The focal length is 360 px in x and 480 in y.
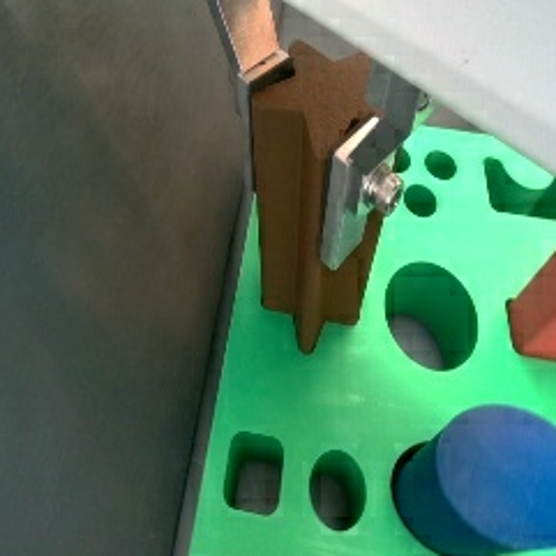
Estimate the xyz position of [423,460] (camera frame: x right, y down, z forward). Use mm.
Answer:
(58, 55, 144)

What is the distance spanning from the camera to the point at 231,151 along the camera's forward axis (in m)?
0.303

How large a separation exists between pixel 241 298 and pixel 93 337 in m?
0.080

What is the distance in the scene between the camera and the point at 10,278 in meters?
0.165

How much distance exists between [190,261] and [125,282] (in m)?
0.049

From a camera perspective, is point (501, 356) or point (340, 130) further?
point (501, 356)

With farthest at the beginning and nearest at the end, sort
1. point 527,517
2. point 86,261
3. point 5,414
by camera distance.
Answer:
point 86,261 → point 5,414 → point 527,517

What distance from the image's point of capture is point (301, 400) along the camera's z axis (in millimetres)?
187

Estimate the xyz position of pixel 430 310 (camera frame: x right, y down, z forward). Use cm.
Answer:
(10.2, 1.6, 24.2)

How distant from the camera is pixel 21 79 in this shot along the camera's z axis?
0.186 m

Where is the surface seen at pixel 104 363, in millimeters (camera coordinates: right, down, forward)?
(-92, 34, 191)

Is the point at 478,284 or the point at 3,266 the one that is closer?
the point at 3,266

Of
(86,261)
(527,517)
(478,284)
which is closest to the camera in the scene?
(527,517)

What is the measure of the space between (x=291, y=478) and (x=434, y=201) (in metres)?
0.165

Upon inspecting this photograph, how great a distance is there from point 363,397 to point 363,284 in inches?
1.84

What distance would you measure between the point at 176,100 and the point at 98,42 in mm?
57

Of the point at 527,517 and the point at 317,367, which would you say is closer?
the point at 527,517

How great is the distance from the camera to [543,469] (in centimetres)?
12.5

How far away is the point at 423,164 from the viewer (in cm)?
25.4

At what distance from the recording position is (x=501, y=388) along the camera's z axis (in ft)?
0.619

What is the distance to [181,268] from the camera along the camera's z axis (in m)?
0.241

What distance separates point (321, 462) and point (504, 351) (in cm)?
11.0

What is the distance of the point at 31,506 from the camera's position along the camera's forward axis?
15.4 centimetres
